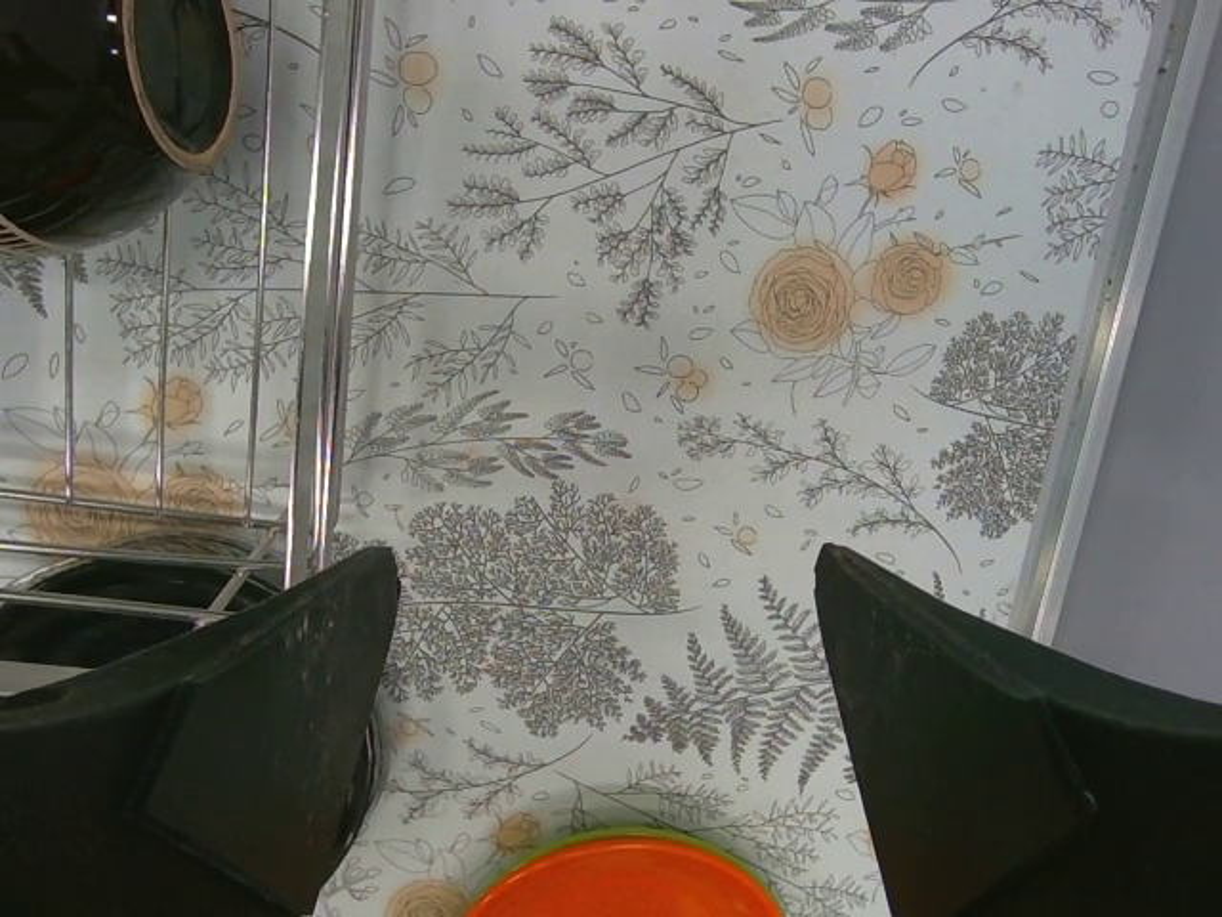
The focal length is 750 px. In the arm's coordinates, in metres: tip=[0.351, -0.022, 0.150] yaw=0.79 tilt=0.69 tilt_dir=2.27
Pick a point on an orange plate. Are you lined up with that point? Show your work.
Orange plate: pixel (625, 874)
Where the gripper would land if lowered straight down: (583, 449)
Gap right in the picture ≈ 0.017 m
Gap up in the picture ≈ -0.178 m
Picture right, in the arm's axes = (cos(yaw), sin(yaw)) = (cos(0.79), sin(0.79)) = (0.704, 0.710)
Picture up, in the arm's axes = (-sin(yaw), cos(yaw)) = (-0.710, 0.704)
Move = gap right × picture right + gap up × picture up = 0.017 × (0.704, 0.710) + (-0.178) × (-0.710, 0.704) = (0.138, -0.113) m
Goal = tip + move = (0.351, -0.022) + (0.138, -0.113) = (0.489, -0.135) m
Distance to move = √(0.138² + (-0.113)²) = 0.178 m
Lined up (within 0.02 m)? 0.178 ≥ 0.02, so no
